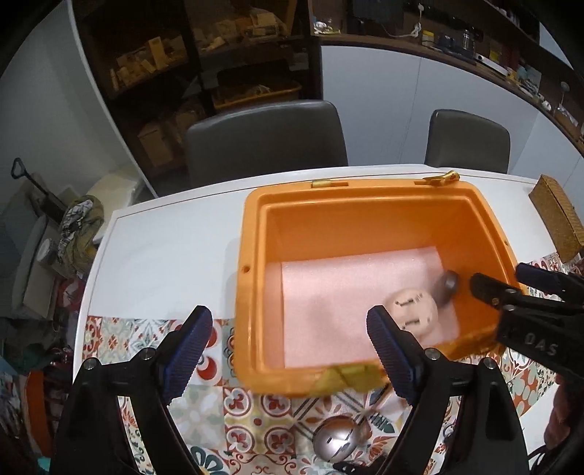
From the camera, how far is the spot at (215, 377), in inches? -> 10.3in.
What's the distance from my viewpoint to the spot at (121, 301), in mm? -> 332mm.
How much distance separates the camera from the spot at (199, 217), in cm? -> Close to 42.0cm.
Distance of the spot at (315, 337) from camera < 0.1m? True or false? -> False
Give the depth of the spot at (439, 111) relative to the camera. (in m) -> 0.370m or so.
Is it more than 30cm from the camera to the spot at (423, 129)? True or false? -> True
